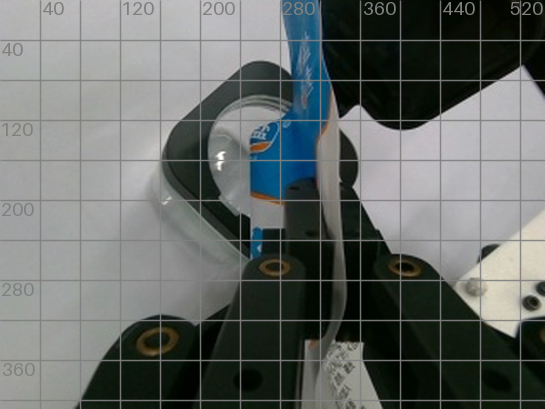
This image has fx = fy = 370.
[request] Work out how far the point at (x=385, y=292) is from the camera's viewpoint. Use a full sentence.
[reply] The camera sees the point at (x=385, y=292) at a depth of 68 millimeters.
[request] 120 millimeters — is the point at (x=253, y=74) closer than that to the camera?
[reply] No.
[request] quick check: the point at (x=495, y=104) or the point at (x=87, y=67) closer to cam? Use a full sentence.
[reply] Between the point at (x=495, y=104) and the point at (x=87, y=67), the lens is nearest to the point at (x=87, y=67).
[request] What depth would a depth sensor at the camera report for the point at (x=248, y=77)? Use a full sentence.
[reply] The point at (x=248, y=77) appears at a camera distance of 161 millimeters.
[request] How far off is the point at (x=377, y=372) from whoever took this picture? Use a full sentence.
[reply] The camera depth at the point at (x=377, y=372) is 77 millimeters.
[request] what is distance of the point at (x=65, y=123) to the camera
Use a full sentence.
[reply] The distance from the camera to the point at (x=65, y=123) is 204 millimeters.
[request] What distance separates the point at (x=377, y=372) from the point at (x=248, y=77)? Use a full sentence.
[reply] The 3D distance between the point at (x=377, y=372) and the point at (x=248, y=77) comes to 127 millimeters.
